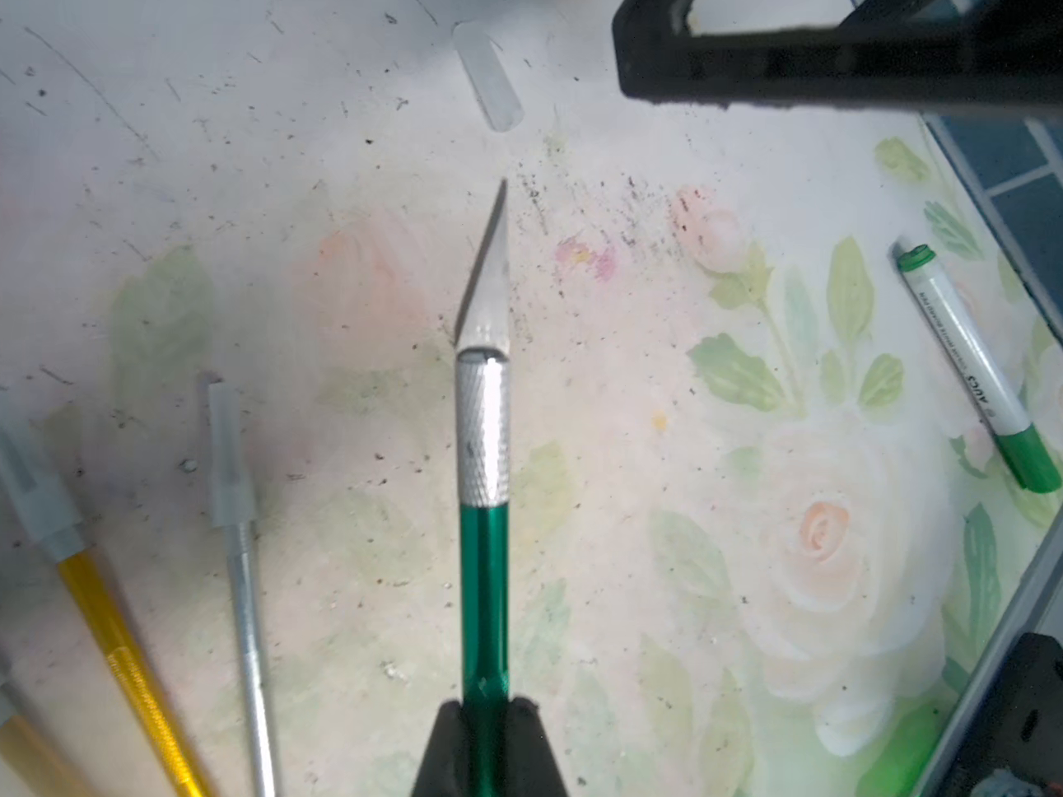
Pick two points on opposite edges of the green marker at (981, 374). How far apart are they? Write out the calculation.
Actual span ≈ 13.7 cm
Edges: (912, 248), (1047, 493)
Span in the image = √((1047 − 912)² + (493 − 248)²) = 280 px
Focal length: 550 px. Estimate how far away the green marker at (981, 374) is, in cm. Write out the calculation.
Distance = focal length × actual span ÷ span in the image = 550 × 13.7 ÷ 280 = 26.9 cm
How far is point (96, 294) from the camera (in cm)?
16.5
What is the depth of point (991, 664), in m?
0.267
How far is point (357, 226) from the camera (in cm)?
19.3
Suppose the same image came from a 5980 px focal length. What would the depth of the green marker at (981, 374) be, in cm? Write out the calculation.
Distance = focal length × actual span ÷ span in the image = 5980 × 13.7 ÷ 280 = 292.6 cm
